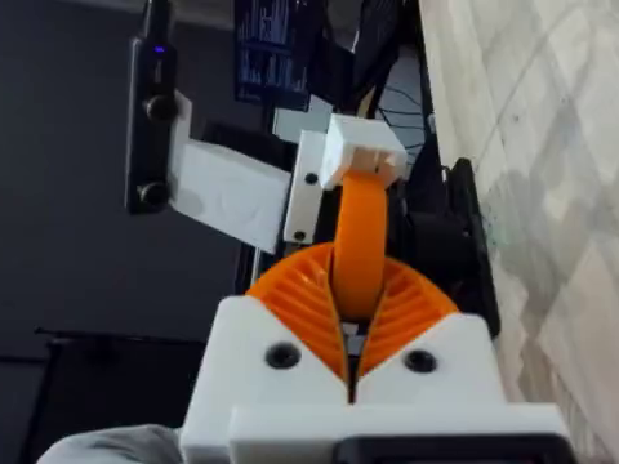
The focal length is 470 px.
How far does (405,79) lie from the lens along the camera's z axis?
2.46 meters

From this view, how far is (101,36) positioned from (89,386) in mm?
1823

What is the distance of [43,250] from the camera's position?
2123 mm

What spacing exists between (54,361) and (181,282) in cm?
80.8

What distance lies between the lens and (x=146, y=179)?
1.099 feet

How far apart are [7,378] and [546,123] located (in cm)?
227.1

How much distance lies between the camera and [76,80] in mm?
2336

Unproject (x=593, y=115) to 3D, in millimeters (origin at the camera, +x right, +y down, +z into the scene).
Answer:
(191, -79, 305)

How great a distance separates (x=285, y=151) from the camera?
38.0 cm

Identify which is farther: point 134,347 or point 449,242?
point 134,347

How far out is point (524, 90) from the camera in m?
0.40

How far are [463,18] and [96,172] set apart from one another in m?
2.04

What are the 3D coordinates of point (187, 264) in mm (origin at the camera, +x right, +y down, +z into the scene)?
(-554, 150, 2199)

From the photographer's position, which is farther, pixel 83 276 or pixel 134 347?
pixel 83 276

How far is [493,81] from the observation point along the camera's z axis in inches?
18.36

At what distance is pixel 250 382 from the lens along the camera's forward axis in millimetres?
131

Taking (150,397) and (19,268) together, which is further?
(19,268)

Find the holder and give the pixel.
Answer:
(359,152)
